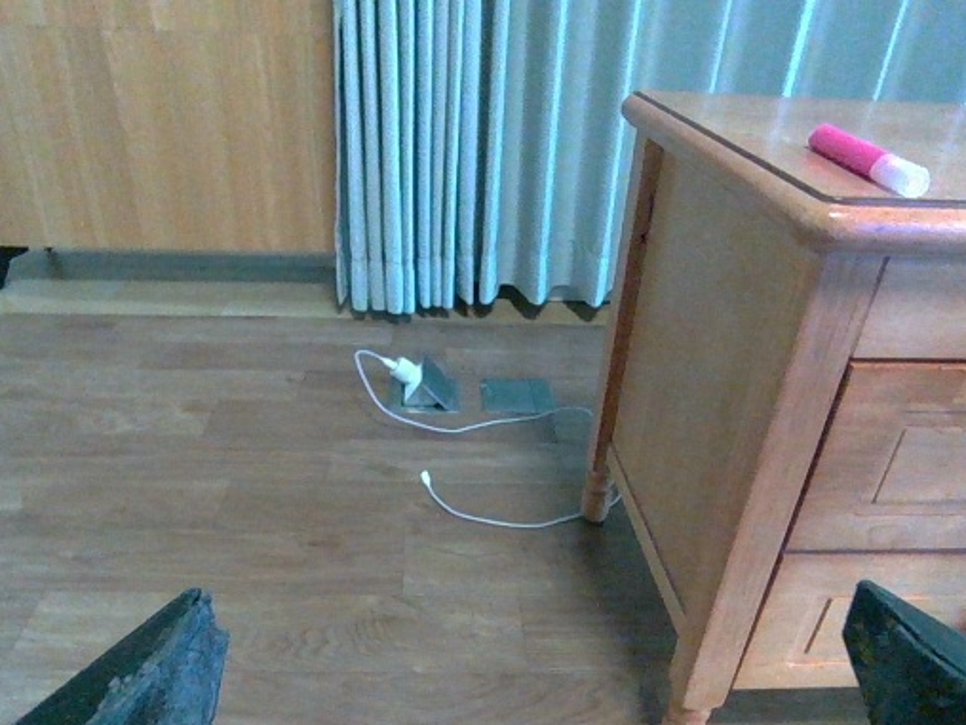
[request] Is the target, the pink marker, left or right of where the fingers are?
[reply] Right
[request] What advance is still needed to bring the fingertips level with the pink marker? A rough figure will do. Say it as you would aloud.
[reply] Thirty-five centimetres
